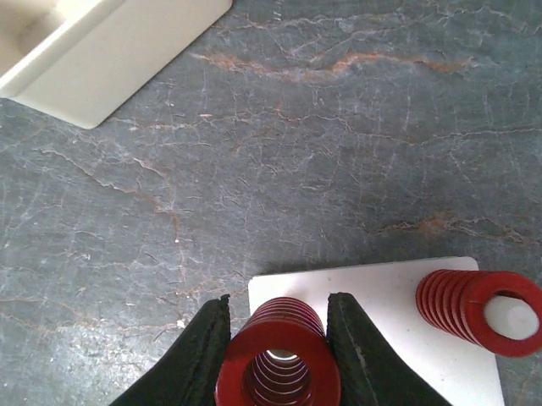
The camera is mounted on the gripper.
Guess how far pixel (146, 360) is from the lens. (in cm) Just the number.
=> 18.6
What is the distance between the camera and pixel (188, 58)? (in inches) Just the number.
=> 8.4
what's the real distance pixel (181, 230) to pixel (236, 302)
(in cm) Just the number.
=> 5.3
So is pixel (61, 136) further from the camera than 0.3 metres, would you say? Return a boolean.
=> false
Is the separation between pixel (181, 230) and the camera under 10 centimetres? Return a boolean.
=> false
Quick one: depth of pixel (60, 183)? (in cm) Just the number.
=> 20.7
